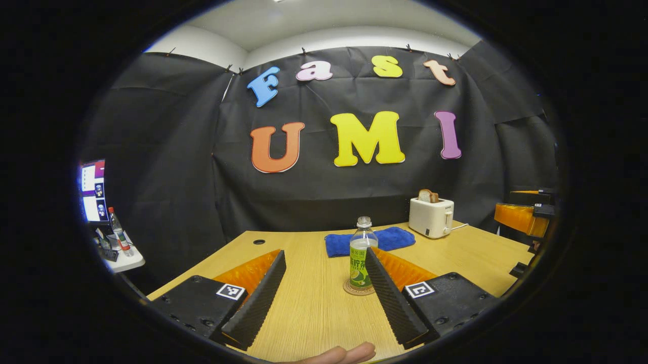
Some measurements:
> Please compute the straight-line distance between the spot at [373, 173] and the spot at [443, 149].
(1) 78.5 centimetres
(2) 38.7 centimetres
2
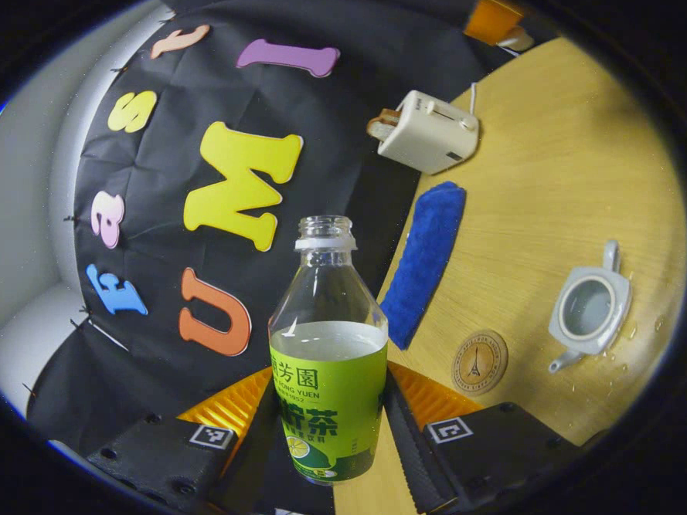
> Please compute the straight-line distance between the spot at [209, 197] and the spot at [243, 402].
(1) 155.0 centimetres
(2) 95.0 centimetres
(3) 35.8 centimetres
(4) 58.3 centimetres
4
